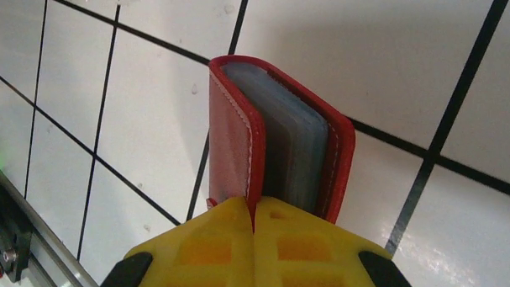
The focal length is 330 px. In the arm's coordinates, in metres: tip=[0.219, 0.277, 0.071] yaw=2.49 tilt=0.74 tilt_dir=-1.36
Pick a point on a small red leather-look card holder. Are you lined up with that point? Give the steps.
Small red leather-look card holder: at (237, 124)
Going straight down, the gripper lands at: (331, 172)
Gap right in the picture ≈ -0.002 m
Gap up in the picture ≈ 0.026 m
Picture right, in the arm's axes = (cos(yaw), sin(yaw)) = (cos(2.49), sin(2.49)) = (-0.795, 0.606)
Picture up, in the arm's axes = (-sin(yaw), cos(yaw)) = (-0.606, -0.795)
Move = gap right * picture right + gap up * picture up = -0.002 * (-0.795, 0.606) + 0.026 * (-0.606, -0.795) = (-0.014, -0.022) m
Goal = tip + move = (0.219, 0.277) + (-0.014, -0.022) = (0.205, 0.255) m
Distance to move = sqrt((-0.014)^2 + (-0.022)^2) = 0.026 m
Lined up (within 0.02 m)? 0.026 >= 0.02, so no
